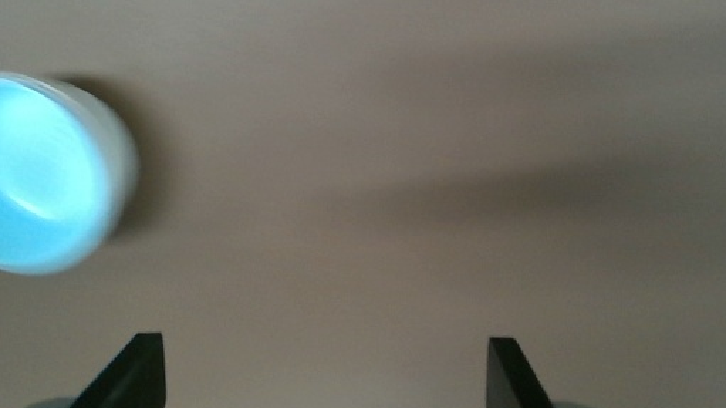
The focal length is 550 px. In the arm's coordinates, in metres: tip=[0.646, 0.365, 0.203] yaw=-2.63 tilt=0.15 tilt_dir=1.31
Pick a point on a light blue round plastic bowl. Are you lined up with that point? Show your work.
Light blue round plastic bowl: at (24, 162)
Going straight down, the gripper lands at: (379, 170)
Gap right in the image ≈ -0.231 m
Gap up in the image ≈ 0.007 m
Image right, in the arm's axes = (cos(yaw), sin(yaw)) = (cos(-2.63), sin(-2.63)) = (-0.872, -0.490)
Image up, in the arm's axes = (-sin(yaw), cos(yaw)) = (0.490, -0.872)
Move = gap right × image right + gap up × image up = -0.231 × (-0.872, -0.490) + 0.007 × (0.490, -0.872) = (0.205, 0.107) m
New position = tip + move = (0.646, 0.365) + (0.205, 0.107) = (0.851, 0.472) m
Length of the move = √(0.205² + 0.107²) = 0.231 m
Lined up (within 0.02 m)? 0.231 ≥ 0.02, so no
